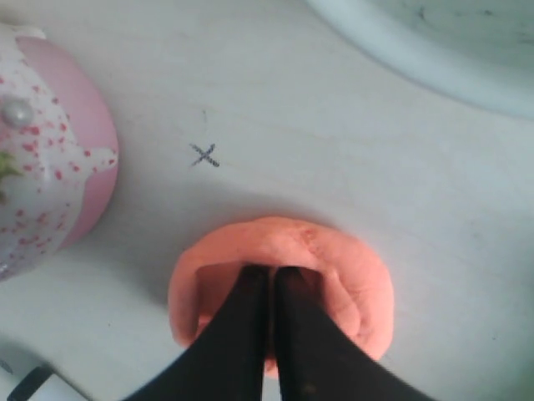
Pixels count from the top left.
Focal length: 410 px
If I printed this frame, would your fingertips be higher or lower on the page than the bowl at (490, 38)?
Lower.
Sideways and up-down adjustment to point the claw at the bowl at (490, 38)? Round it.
Right by 5 centimetres; up by 7 centimetres.
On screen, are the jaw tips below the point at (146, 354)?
No.
